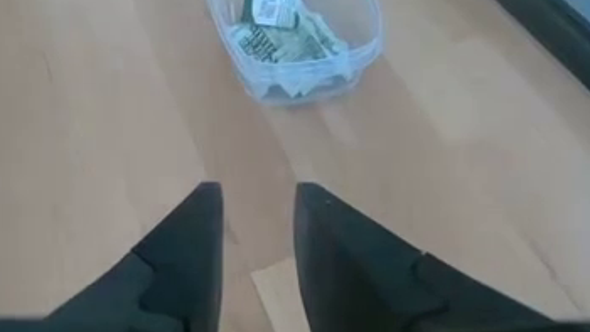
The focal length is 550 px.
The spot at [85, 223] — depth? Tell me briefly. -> Looks like 296 millimeters.
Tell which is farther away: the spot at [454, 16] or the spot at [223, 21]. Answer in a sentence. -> The spot at [454, 16] is the more distant one.
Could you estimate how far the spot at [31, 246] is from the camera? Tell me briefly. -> Looks like 286 millimeters.
